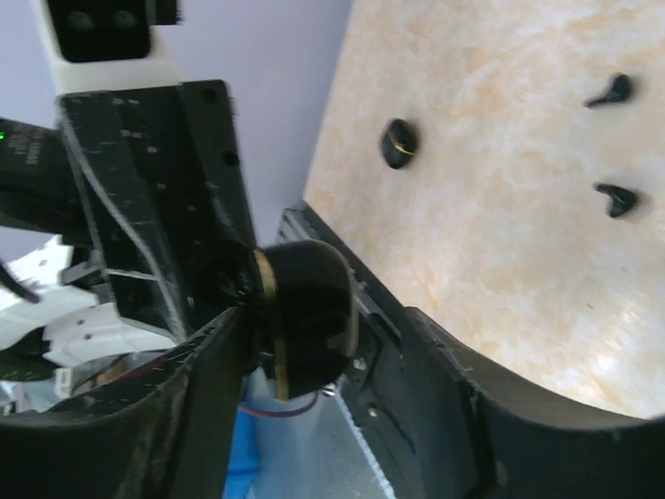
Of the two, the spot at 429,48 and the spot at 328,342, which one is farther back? The spot at 429,48
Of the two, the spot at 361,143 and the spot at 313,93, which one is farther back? The spot at 313,93
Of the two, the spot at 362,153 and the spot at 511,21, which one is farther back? The spot at 362,153
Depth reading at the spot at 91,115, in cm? 18.8 cm
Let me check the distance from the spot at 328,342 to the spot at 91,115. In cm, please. 14.0 cm
